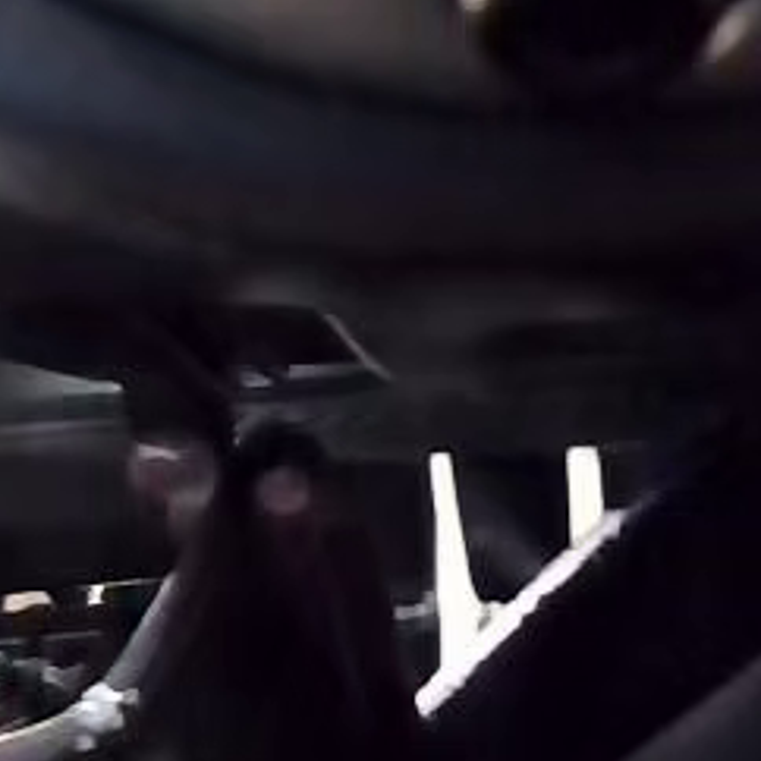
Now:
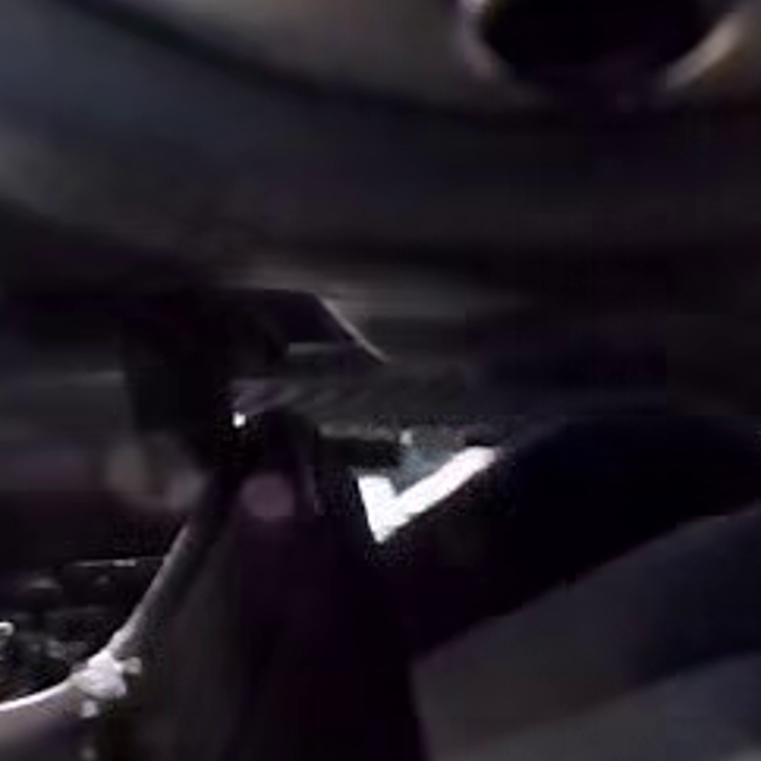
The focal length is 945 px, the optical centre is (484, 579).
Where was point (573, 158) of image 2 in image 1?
on the gripper
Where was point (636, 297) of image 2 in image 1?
on the gripper
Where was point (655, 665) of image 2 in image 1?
moved
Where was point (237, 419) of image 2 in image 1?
on the gripper
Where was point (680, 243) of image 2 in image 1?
on the gripper
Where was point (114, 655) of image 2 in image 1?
moved
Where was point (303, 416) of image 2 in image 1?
on the gripper
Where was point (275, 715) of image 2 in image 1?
on the gripper
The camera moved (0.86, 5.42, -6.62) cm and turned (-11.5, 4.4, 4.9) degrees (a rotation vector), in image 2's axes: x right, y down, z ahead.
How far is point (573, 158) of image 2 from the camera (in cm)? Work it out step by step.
In image 1: it moves with the camera, so can't triangulate
Depth by eye: about 5.3 cm
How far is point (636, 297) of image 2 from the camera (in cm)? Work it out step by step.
In image 1: it moves with the camera, so can't triangulate
Depth by eye: about 6.0 cm
